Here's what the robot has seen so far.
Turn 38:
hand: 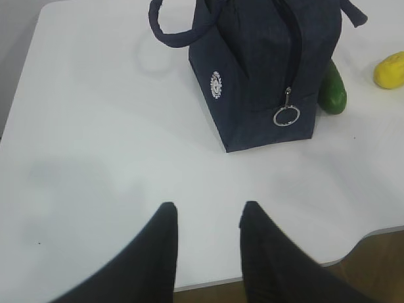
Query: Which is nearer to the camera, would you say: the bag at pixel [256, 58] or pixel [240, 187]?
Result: The bag at pixel [256, 58]
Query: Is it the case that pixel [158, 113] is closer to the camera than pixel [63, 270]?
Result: Nope
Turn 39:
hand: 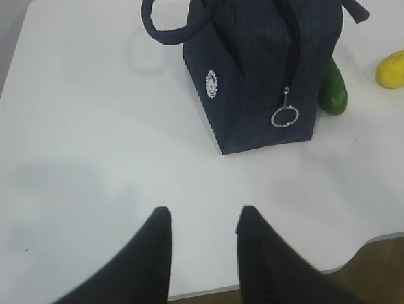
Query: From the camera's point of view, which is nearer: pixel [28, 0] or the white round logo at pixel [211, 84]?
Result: The white round logo at pixel [211, 84]
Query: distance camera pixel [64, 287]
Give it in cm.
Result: 36.3 centimeters
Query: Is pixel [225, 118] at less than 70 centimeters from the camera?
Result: Yep
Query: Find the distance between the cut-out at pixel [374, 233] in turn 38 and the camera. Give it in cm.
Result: 38.0 centimeters
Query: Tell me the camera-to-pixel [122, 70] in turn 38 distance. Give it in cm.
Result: 56.2 centimeters
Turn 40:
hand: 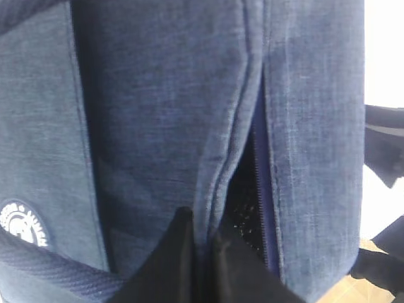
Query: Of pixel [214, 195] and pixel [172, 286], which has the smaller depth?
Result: Pixel [172, 286]
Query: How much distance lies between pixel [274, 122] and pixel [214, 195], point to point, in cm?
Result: 2.7 centimeters
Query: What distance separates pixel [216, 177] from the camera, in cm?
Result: 10.0 centimeters
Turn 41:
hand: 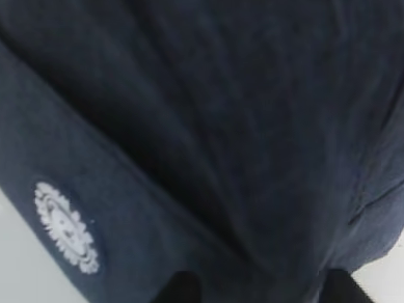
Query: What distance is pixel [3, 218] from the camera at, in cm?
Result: 28.2 centimeters
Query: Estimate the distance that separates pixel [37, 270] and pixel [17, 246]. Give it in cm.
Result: 1.7 centimeters
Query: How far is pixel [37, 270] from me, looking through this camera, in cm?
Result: 26.9 centimeters
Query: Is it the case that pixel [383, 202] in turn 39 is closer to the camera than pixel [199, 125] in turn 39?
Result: Yep
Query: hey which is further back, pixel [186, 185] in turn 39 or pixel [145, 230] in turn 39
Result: Pixel [186, 185] in turn 39
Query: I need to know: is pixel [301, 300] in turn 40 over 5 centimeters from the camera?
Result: Yep
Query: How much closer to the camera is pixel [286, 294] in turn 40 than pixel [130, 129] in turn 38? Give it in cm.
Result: 41.3 centimeters
